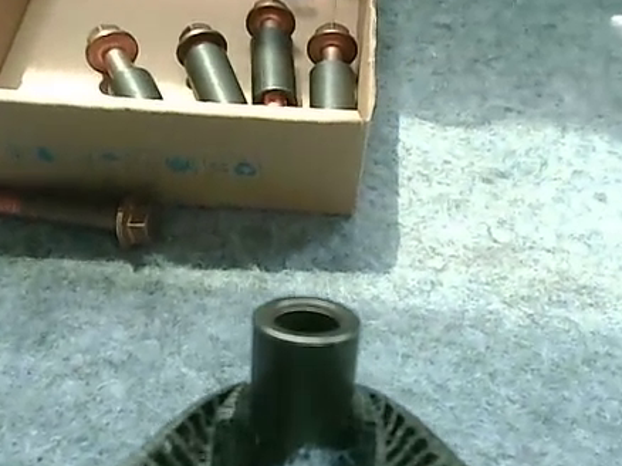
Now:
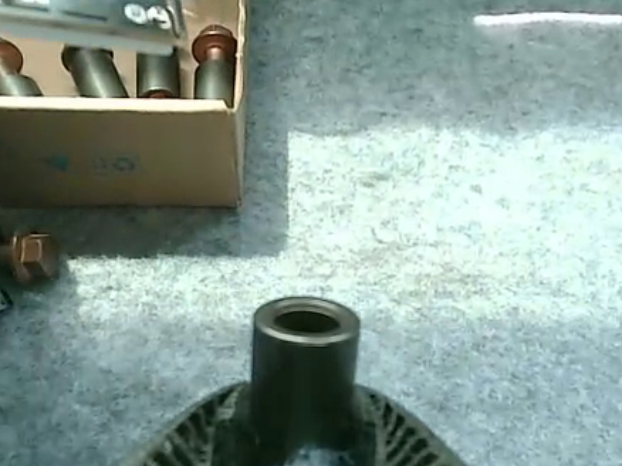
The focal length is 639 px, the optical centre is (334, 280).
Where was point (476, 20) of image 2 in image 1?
[614, 20]
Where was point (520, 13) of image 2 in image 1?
out of view
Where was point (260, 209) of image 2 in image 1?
[376, 194]
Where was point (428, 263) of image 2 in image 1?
[543, 269]
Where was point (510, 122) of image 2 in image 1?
out of view
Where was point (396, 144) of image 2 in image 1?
[520, 142]
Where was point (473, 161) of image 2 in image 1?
[599, 168]
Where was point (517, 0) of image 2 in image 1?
out of view
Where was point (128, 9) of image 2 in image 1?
moved
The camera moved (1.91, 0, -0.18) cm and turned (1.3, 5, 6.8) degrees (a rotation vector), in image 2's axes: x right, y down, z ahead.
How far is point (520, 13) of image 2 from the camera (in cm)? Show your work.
Match in image 1: out of view, so can't triangulate
Depth by eye ~ 31.4 cm
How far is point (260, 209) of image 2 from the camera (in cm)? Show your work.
Match in image 1: (376, 194)
Lens distortion: small
With the camera's turn undone = (376, 194) rotated by (-1.3, -5, -6.8) degrees = (311, 208)
Shift in x = 311 - 260 = 51 px
Pixels from centre = 311 - 334 = -23 px
Depth = (focal length * move right - pixels from centre * move ahead) / shift = (639 * 1.91 - (-23) * (-0.18)) / 51 = (1220.49 - 4.14) / 51 = 1216.35 / 51 = 23.8 cm
